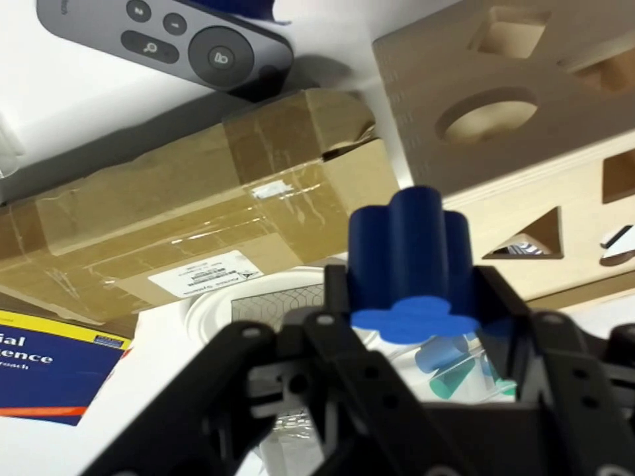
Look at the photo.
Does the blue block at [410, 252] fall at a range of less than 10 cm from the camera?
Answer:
No.
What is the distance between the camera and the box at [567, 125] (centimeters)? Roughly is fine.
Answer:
20 cm.
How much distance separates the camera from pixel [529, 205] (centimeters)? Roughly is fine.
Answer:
23 cm.
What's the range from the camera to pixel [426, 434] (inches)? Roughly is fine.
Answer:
3 in.
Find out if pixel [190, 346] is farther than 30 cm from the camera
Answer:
Yes.
